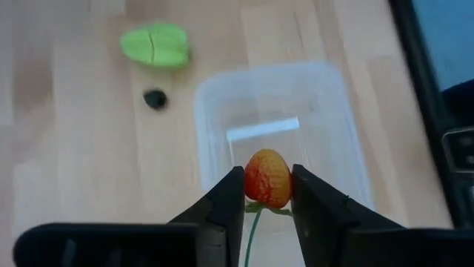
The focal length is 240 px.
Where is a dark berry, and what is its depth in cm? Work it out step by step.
Position in the image: (155, 99)
Edges: (152, 89), (160, 109)
Span in pixels = √((160 − 152)² + (109 − 89)²) = 22 px
True span ≈ 2.3 cm
Distance from the camera = focal length × true span / span in pixels = 240 × 2.3 / 22 = 25.1 cm
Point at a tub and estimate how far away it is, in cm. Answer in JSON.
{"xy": [337, 111], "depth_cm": 26.6}
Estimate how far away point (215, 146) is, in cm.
25.7
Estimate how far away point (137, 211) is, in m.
0.24
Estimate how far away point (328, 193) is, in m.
0.07
